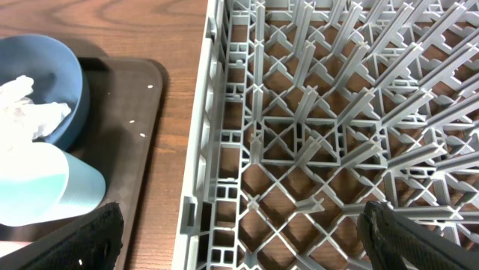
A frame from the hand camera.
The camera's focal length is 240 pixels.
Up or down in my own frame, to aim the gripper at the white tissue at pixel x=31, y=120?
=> Down.
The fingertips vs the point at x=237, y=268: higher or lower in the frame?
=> Higher.
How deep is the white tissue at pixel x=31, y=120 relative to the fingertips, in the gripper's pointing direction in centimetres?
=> About 20.3 cm.
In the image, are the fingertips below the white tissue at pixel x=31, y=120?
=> Yes.
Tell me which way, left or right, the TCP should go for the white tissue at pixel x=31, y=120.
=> Left.
